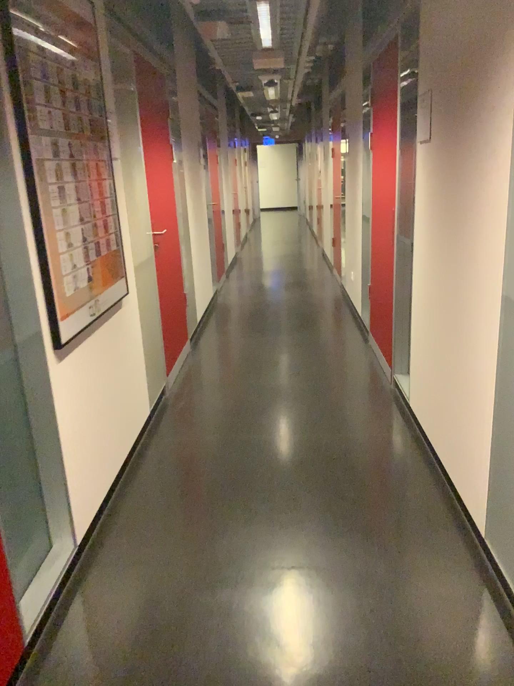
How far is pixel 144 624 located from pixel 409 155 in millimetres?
2812

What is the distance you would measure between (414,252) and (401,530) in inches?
55.9

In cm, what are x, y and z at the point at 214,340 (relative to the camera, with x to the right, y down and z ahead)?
(-35, 4, 484)

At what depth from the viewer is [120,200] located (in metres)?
2.97

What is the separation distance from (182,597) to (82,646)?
1.13ft

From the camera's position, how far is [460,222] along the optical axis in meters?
2.16

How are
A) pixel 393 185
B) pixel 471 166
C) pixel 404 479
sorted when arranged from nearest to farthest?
pixel 471 166 < pixel 404 479 < pixel 393 185

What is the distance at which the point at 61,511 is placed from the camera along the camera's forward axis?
2.11 meters

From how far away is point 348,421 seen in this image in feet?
10.7

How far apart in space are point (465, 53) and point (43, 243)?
160cm

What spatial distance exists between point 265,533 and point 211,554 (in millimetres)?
240

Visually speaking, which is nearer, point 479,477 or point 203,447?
point 479,477

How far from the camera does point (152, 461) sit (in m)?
2.90

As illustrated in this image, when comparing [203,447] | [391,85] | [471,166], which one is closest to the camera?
[471,166]

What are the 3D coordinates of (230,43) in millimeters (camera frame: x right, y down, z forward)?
(-197, -2250, 4391)

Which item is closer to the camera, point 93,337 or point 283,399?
point 93,337

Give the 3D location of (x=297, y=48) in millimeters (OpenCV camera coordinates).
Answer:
(314, -2181, 4336)

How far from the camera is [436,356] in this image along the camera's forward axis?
261cm

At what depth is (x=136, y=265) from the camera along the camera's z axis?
324 centimetres

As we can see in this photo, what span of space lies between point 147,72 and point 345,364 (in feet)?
7.71

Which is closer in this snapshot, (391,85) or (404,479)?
(404,479)

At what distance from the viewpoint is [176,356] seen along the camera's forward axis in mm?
4359

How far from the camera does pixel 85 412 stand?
2268 millimetres
